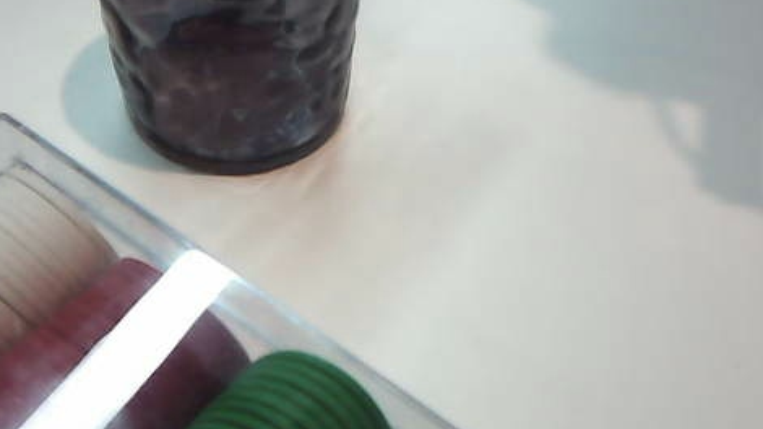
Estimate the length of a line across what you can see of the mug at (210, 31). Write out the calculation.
True span ≈ 6.8 cm
Opposite edges: (106, 31), (354, 31)
Span in the image = 354 − 106 = 248 px
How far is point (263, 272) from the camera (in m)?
0.199
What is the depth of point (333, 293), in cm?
19.6
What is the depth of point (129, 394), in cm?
13.4
